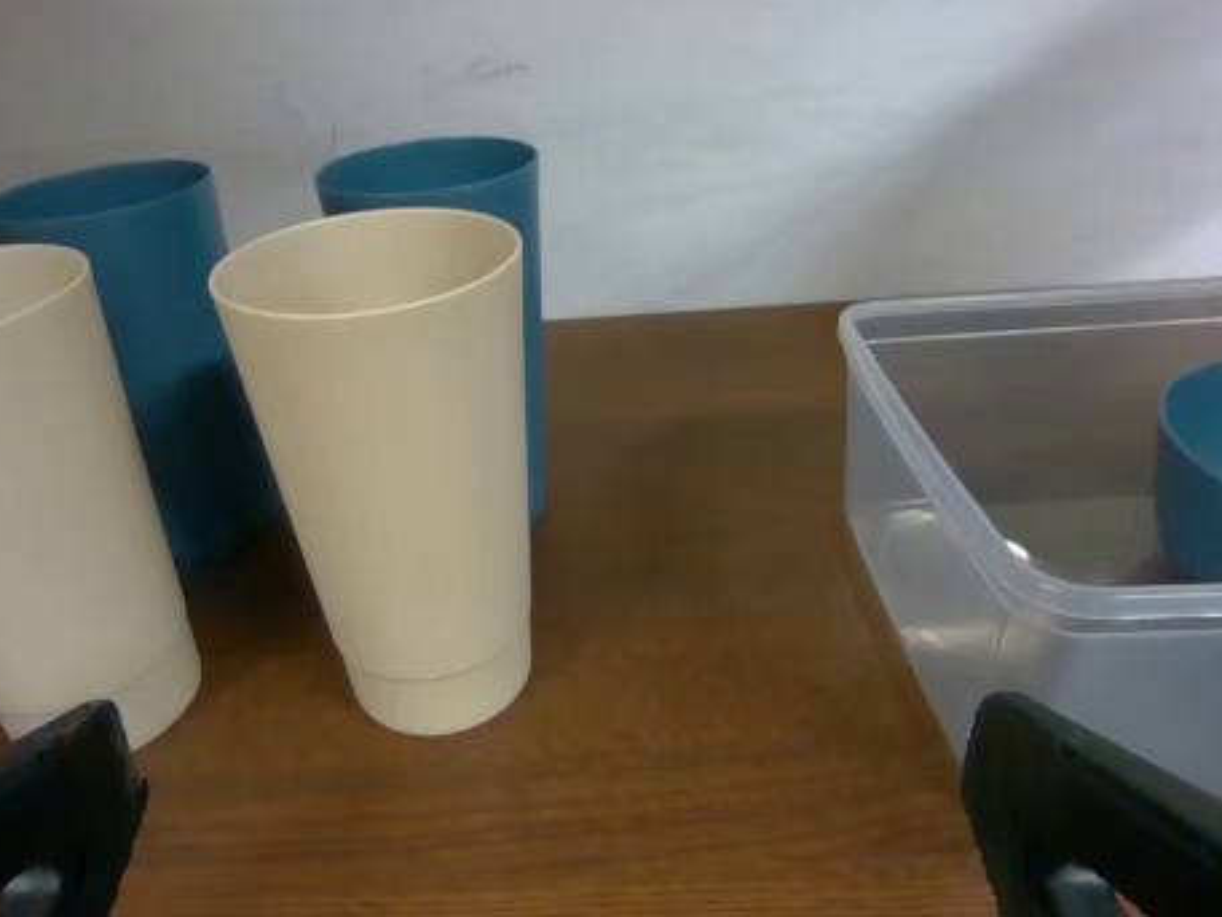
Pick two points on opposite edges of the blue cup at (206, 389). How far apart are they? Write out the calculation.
True span ≈ 17.2 cm
Opposite edges: (82, 171), (275, 509)
Span in pixels = √((275 − 82)² + (509 − 171)²) = 389 px
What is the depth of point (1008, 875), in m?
0.087
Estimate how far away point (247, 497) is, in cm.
40.4
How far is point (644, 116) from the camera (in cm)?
55.7
